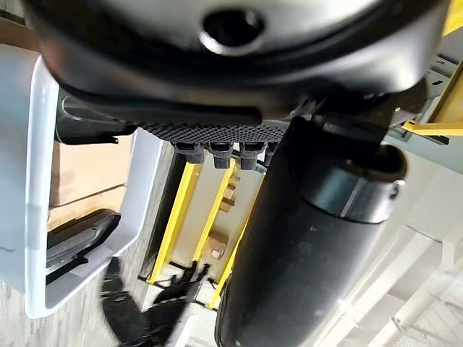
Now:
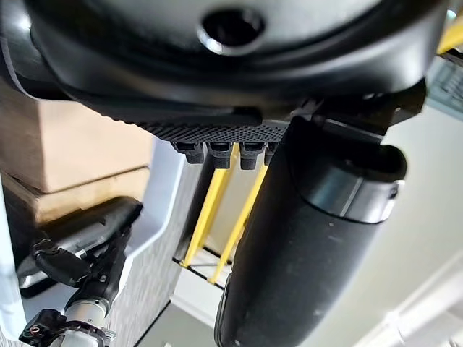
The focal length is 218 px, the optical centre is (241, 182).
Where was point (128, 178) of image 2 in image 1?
[109, 194]
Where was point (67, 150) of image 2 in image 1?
[72, 174]
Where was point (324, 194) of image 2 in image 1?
on the gripper
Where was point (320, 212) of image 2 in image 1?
on the gripper
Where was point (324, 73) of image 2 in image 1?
on the gripper
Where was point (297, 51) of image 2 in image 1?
on the gripper
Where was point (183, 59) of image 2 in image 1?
on the gripper
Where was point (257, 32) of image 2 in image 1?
on the gripper
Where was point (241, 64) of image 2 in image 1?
on the gripper
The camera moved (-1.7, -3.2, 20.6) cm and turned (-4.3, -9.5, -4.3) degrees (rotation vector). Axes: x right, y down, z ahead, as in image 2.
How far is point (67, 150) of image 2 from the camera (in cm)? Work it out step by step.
Match in image 1: (72, 174)
Lens distortion: small
Corrected for the turn = (72, 174) rotated by (4.3, 9.5, 4.3) degrees = (124, 149)
Disparity in x = 124 − 67 = 57 px
Pixels from centre = 124 − 241 = -117 px
Depth = (focal length × move right − pixels from centre × move ahead) ÷ disparity = (218 × (-1.7) − (-117) × 20.6) ÷ 57 = (-370.6 − (-2410.2)) ÷ 57 = 2039.6 ÷ 57 = 35.8 cm
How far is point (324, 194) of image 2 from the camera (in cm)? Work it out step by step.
Match in image 1: it moves with the camera, so can't triangulate
Depth ≈ 5.7 cm
